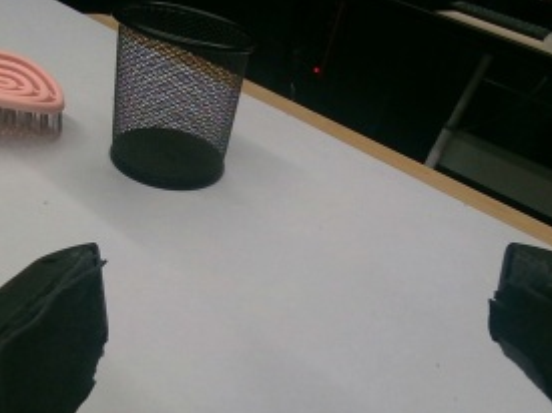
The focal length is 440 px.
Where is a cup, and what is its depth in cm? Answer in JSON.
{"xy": [183, 49], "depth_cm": 23.9}
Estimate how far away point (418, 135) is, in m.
1.629
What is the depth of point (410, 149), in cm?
166.6
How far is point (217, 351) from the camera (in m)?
0.199
